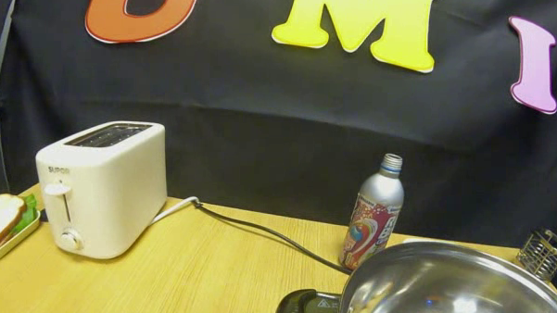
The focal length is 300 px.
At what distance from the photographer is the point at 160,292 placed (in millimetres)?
282

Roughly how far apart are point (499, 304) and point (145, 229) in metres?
0.476

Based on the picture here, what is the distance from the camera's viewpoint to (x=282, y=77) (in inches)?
22.24

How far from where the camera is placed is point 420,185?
1.935 feet

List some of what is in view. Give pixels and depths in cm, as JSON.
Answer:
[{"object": "steel pot", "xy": [493, 306], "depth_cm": 20.8}, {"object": "white toaster", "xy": [104, 185], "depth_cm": 29.3}, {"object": "bottle", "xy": [373, 213], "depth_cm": 33.5}]

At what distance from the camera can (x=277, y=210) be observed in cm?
63.3

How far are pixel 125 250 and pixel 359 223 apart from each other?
1.022 feet

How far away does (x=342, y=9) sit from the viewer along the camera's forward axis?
0.527 meters

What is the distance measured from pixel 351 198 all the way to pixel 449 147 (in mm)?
252

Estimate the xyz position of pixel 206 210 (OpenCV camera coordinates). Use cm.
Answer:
(-12.2, 10.0, 47.7)

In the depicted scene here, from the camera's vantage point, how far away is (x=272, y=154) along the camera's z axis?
60.3cm

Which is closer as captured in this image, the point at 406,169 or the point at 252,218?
the point at 252,218

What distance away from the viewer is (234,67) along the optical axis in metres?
0.558

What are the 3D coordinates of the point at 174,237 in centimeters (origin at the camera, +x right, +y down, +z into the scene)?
(-15.2, 12.7, 39.4)

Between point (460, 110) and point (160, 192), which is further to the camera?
point (460, 110)

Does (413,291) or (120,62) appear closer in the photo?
(413,291)

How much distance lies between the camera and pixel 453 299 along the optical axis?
0.224 meters

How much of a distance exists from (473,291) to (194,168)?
555 millimetres
